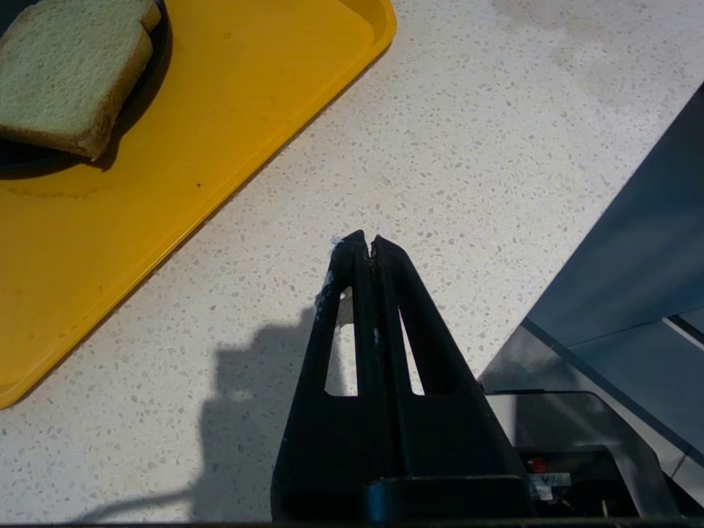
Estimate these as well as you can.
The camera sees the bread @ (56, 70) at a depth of 321 millimetres.
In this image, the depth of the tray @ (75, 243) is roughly 310 millimetres.
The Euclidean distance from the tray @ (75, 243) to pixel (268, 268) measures 133 millimetres.
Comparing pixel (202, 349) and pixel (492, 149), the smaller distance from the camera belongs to pixel (202, 349).
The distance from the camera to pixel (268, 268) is 305 millimetres.
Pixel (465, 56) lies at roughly 365 millimetres from the camera.
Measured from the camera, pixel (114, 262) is 306 millimetres away.
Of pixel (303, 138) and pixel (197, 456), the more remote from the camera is pixel (303, 138).
